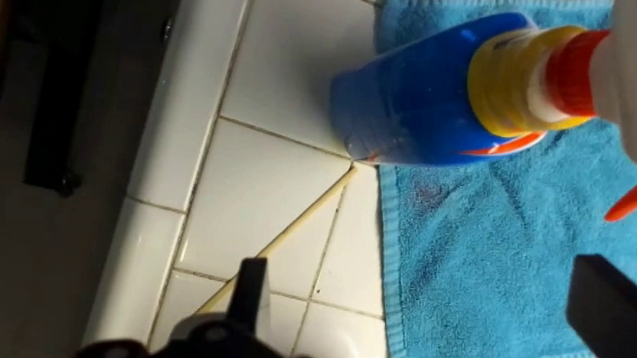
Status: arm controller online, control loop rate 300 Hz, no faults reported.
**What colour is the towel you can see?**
The towel is light blue.

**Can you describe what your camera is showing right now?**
I see a spray bottle, a towel and a thin tan stick on a white tiled counter, with black gripper parts at the bottom and right edges.

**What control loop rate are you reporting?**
300 Hz.

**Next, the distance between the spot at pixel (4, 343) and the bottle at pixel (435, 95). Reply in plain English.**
Around 51.8 in.

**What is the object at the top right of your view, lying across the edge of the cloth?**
It's a spray bottle.

